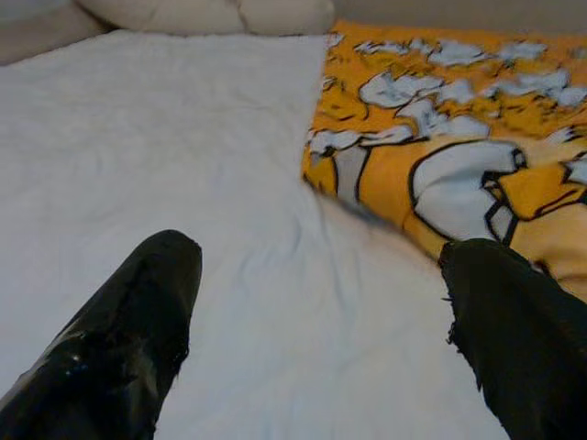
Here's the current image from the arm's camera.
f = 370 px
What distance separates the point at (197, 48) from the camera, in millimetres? 934 mm
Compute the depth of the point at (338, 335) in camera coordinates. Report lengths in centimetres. 27.8 cm
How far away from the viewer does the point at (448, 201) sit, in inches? 12.5 in
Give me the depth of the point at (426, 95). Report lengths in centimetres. 63.2 cm
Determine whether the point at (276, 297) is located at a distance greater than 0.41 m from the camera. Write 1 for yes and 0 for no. 0
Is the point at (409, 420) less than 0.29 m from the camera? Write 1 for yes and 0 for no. 1
